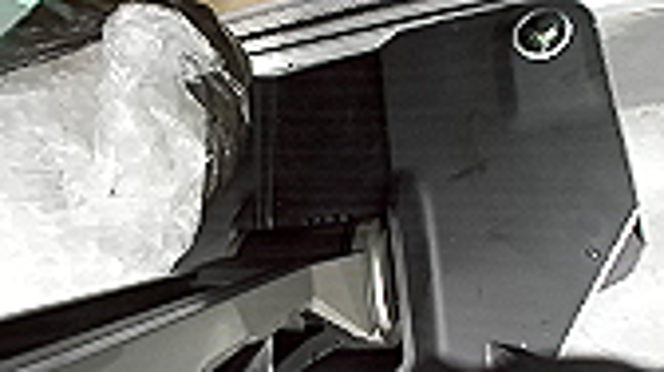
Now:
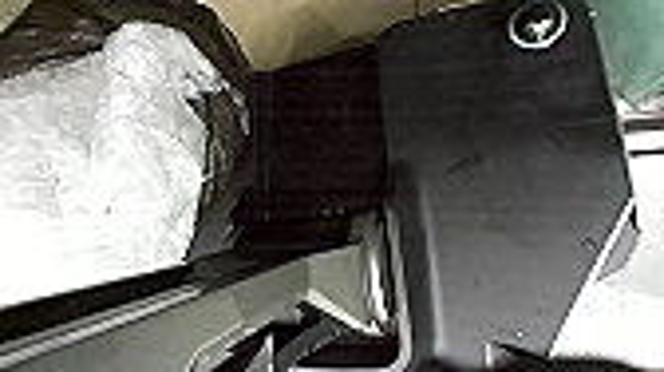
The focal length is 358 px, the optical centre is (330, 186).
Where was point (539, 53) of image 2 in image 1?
[543, 64]
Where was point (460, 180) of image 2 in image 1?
[464, 188]
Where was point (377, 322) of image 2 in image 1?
[381, 330]
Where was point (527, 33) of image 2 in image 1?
[531, 43]
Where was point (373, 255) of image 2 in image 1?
[377, 263]
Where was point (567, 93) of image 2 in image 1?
[571, 103]
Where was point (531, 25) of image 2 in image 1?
[535, 35]
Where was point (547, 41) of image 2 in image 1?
[550, 53]
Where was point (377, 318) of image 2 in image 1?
[381, 326]
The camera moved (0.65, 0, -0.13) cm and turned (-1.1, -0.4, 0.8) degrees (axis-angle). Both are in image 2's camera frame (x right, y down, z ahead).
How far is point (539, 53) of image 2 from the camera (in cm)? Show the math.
Same point in image 1: (543, 64)
Lens distortion: small
Corrected for the turn = (543, 64) rotated by (1.1, 0.4, -0.8) degrees = (546, 53)
Parallax in x = 546 - 539 = 7 px, too small to triangulate
Estimated depth ~ 37.8 cm
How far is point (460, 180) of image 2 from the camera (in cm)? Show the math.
Same point in image 1: (464, 188)
Lens distortion: small
Corrected for the turn = (464, 188) rotated by (1.1, 0.4, -0.8) degrees = (467, 179)
Parallax in x = 467 - 460 = 7 px, too small to triangulate
Estimated depth ~ 39.8 cm
